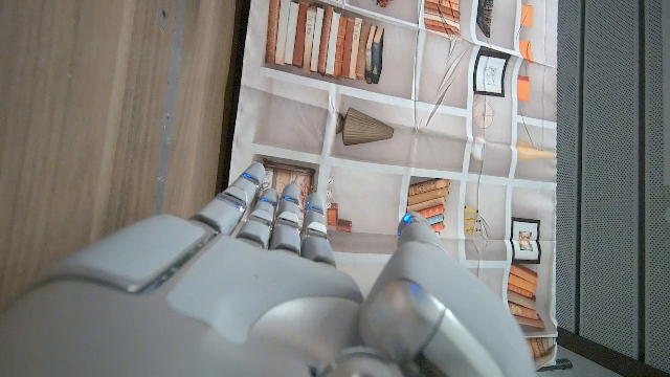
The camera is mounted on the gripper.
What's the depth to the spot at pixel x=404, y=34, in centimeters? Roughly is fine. 55 cm
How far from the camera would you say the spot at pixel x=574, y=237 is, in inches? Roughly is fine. 44 in
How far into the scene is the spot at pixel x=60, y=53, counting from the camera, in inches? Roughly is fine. 5 in
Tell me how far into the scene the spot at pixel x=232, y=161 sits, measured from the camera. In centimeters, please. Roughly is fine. 46 cm
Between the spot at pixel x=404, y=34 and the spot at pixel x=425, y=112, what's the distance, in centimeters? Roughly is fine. 18 cm
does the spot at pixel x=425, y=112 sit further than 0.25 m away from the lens yes
